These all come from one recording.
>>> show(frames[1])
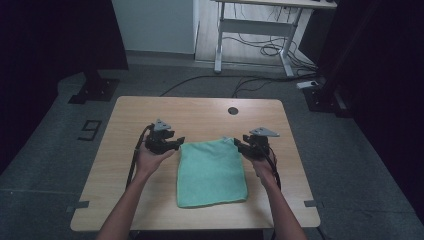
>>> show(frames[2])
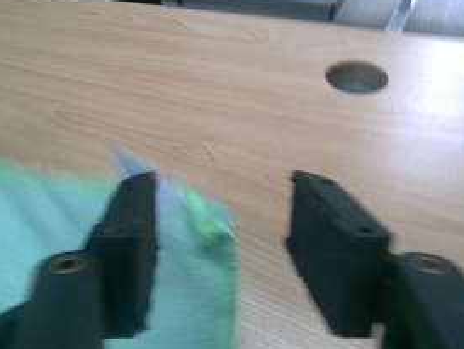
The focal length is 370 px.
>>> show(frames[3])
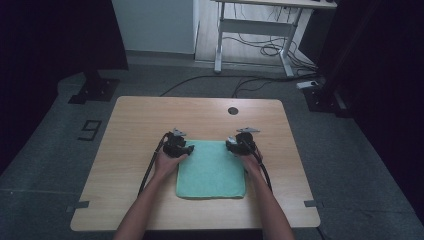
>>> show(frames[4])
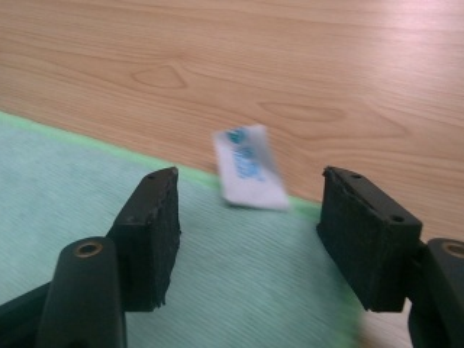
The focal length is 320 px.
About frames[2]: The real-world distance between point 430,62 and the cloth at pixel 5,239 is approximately 36.1 centimeters.
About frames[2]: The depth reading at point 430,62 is 33.5 centimeters.
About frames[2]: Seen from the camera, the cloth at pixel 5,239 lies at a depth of 22.4 centimeters.
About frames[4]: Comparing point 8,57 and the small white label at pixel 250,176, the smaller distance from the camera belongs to the small white label at pixel 250,176.
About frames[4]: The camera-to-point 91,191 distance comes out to 12.5 centimeters.
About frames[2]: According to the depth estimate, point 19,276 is 20.5 centimeters from the camera.
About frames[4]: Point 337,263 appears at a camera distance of 9.6 centimeters.
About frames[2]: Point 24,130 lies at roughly 29.7 centimeters from the camera.
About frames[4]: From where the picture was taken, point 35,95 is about 15.9 centimeters away.
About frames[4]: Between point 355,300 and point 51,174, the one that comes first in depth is point 355,300.
